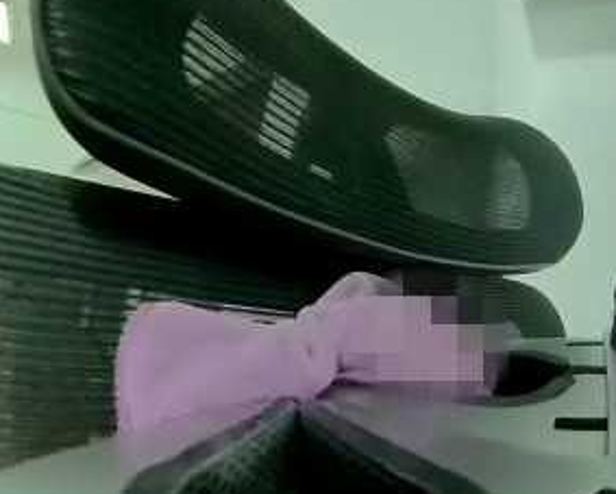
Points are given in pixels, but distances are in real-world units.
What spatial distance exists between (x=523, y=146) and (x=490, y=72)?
0.128m

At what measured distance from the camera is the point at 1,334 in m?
0.082

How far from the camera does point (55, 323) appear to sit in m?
0.094

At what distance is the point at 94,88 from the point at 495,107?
1.181ft

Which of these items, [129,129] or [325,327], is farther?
[325,327]

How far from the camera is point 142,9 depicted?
0.076 meters

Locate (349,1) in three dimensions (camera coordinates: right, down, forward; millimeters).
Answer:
(74, -418, 473)

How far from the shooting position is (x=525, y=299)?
0.897ft

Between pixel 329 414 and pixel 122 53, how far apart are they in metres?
0.125

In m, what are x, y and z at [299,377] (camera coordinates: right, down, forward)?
(-0.003, 0.047, 0.112)

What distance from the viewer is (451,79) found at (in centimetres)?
34.2

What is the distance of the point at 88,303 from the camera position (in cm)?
10.2

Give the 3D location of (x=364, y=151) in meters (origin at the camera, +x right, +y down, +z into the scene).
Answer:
(0.028, -0.047, 0.155)

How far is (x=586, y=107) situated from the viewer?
1.211ft

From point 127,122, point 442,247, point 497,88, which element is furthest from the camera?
point 497,88

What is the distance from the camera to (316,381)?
11.3 centimetres

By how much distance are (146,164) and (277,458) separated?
9.9 cm

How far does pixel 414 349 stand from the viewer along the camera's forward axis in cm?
11.9

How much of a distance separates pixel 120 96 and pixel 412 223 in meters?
0.145

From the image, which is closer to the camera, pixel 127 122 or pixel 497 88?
pixel 127 122

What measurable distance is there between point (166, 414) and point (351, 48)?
20.71 inches

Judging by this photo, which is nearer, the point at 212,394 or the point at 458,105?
the point at 212,394

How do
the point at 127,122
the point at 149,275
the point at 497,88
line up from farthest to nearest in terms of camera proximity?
the point at 497,88 > the point at 149,275 > the point at 127,122
